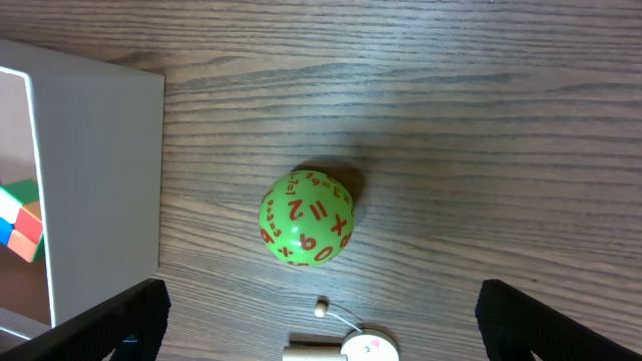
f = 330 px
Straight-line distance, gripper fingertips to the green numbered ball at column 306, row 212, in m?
0.102
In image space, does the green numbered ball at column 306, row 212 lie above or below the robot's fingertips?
above
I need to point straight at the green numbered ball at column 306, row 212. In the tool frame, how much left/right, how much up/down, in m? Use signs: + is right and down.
-0.008, 0.028
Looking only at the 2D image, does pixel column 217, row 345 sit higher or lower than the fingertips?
lower
